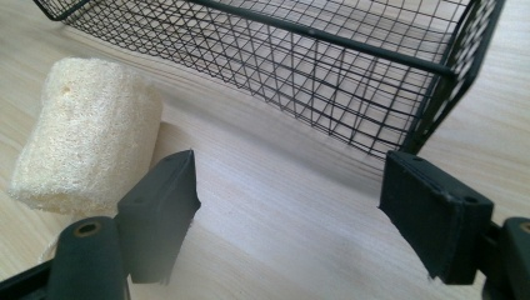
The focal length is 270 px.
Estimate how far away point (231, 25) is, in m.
0.25
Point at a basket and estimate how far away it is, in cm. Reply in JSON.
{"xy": [363, 65], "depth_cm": 20.6}
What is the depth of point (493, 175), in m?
0.15
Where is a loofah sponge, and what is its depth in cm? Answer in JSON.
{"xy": [83, 161], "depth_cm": 12.8}
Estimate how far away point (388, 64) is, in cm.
20.3
